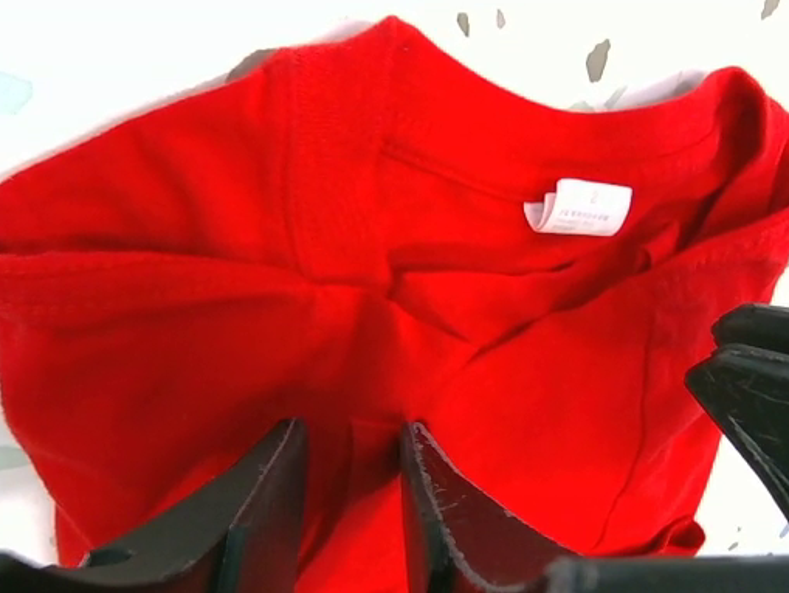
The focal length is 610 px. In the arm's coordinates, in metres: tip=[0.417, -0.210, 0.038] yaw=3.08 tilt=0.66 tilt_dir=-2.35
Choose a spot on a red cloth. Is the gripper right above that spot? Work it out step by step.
Red cloth: pixel (298, 241)
Where the gripper would land: (334, 412)
Error right in the picture ~ -0.006 m
Error up in the picture ~ 0.045 m
Picture right, in the arm's axes = (cos(yaw), sin(yaw)) = (cos(3.08), sin(3.08)) = (-0.998, 0.062)
Picture up, in the arm's axes = (-sin(yaw), cos(yaw)) = (-0.062, -0.998)
Move = error right * picture right + error up * picture up = -0.006 * (-0.998, 0.062) + 0.045 * (-0.062, -0.998) = (0.003, -0.045) m
Goal = tip + move = (0.417, -0.210) + (0.003, -0.045) = (0.420, -0.255) m
Length of the move = sqrt(0.003**2 + (-0.045)**2) = 0.045 m
Lined up (within 0.02 m)? 0.045 >= 0.02, so no
